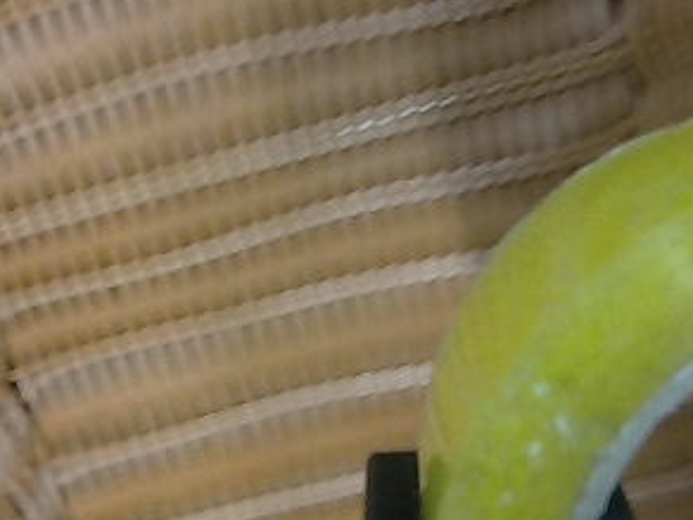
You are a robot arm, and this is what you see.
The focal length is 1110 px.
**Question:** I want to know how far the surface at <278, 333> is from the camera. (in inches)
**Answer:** The surface at <278, 333> sits about 11.4 in away.

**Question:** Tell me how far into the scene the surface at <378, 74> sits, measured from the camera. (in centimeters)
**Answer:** The surface at <378, 74> sits about 27.0 cm away.

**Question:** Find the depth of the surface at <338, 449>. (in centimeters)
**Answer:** Approximately 29.6 cm.

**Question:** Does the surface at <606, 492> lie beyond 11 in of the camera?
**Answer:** nope

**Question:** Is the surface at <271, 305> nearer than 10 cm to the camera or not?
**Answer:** nope

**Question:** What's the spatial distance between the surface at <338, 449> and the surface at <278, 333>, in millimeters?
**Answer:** Close to 35 mm.

